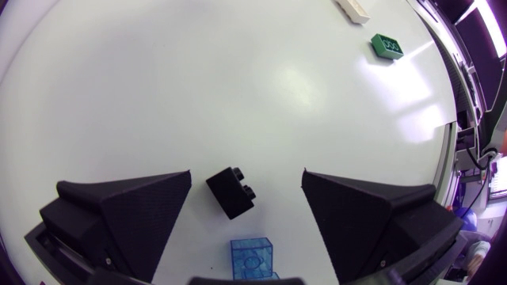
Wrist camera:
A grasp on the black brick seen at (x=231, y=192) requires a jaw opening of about 2.0 cm.
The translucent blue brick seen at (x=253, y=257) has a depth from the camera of 11.0 cm.
